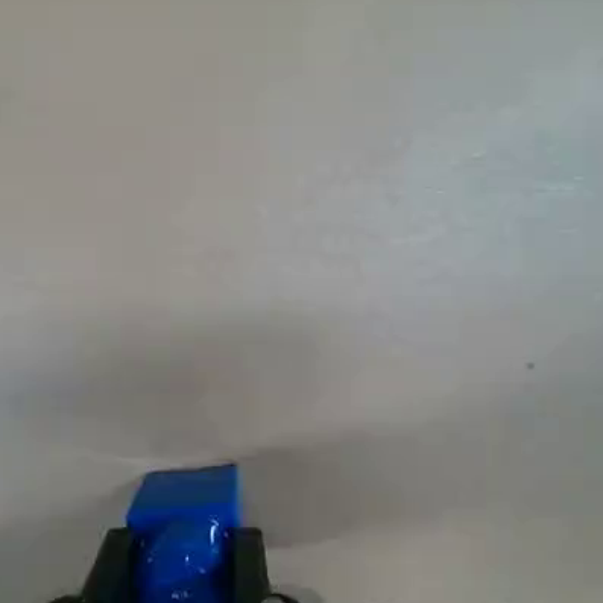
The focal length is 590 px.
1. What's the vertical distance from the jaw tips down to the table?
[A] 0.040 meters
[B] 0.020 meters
A
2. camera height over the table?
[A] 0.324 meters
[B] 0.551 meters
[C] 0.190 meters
C
